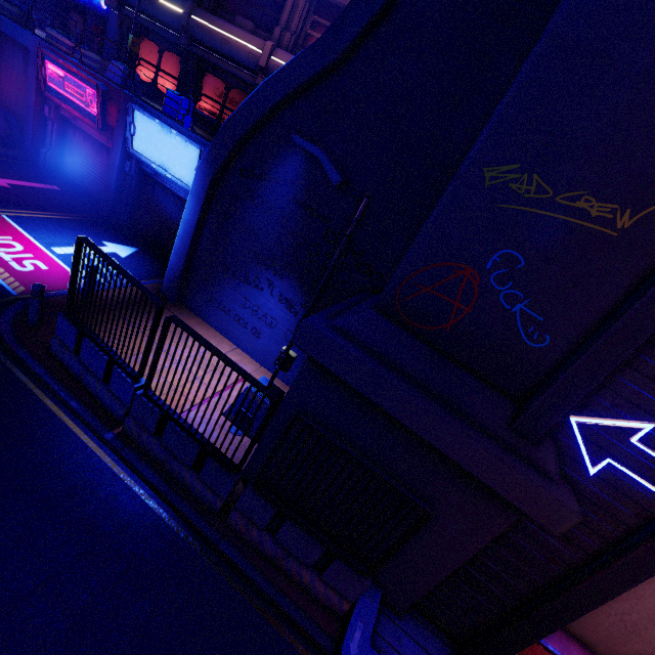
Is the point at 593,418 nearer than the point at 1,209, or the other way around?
the point at 593,418

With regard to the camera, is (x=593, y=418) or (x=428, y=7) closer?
(x=593, y=418)

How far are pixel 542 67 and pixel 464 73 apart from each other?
340cm

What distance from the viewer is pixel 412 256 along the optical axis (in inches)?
190

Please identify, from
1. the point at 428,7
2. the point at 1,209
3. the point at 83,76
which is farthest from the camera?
the point at 83,76

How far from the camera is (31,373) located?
6.68m

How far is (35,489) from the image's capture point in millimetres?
5176

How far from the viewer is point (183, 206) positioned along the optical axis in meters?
13.1

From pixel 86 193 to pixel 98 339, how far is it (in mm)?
12307

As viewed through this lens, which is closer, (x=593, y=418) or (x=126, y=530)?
(x=593, y=418)

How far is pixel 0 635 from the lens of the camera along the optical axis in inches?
153

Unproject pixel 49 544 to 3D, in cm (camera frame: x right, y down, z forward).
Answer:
(-401, 314, 473)

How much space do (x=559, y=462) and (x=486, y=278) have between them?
2801mm

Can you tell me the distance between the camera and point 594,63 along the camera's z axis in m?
3.61

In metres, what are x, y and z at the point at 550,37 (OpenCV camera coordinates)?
(2.51, -3.27, 3.70)

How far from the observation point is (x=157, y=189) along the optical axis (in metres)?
13.4

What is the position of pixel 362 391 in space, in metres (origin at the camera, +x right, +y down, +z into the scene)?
(0.53, 0.95, 4.87)

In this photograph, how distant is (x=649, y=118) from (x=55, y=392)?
9.97 meters

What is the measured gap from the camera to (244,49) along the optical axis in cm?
1498

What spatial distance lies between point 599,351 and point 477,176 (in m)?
2.65

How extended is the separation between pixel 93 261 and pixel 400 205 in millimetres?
6404

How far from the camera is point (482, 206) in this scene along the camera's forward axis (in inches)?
171

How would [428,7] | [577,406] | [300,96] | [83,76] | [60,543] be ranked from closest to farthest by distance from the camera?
1. [577,406]
2. [60,543]
3. [428,7]
4. [300,96]
5. [83,76]
